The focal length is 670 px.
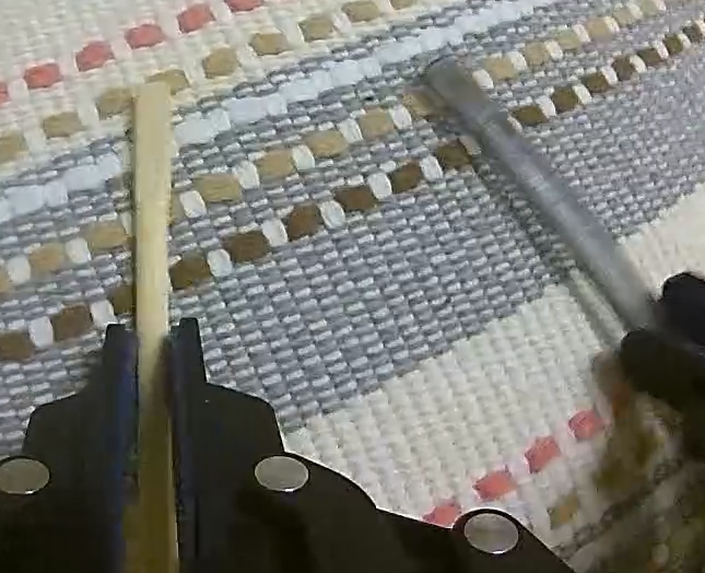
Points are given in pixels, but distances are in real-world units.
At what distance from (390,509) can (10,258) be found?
0.093m

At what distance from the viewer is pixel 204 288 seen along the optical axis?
0.132 meters

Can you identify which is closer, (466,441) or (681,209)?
(466,441)

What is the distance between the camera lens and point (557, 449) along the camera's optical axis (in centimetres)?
14.2

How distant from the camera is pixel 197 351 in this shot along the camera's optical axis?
11.0 centimetres

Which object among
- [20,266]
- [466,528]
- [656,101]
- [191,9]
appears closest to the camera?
[466,528]

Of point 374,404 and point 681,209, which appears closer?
point 374,404

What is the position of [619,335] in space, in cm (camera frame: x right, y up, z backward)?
(6.4, -1.3, -15.2)

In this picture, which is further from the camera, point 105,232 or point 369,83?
point 369,83

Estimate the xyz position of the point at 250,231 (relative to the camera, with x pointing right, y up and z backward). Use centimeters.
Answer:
(-2.1, 1.1, -13.7)

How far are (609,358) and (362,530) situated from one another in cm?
9.5

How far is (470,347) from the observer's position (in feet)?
0.467

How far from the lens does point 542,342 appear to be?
0.147m

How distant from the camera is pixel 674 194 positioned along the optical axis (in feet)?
0.542

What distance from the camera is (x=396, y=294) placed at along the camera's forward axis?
0.141 meters

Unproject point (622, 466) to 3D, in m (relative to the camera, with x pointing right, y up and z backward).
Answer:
(0.065, -0.042, -0.145)

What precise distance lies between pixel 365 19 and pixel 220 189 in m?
0.057

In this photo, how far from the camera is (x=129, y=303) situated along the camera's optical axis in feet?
0.421

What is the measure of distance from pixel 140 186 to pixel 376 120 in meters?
0.055

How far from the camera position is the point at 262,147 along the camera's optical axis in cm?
14.2

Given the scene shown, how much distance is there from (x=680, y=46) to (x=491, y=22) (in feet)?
0.220

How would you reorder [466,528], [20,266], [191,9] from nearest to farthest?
[466,528]
[20,266]
[191,9]

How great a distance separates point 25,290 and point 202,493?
0.069m
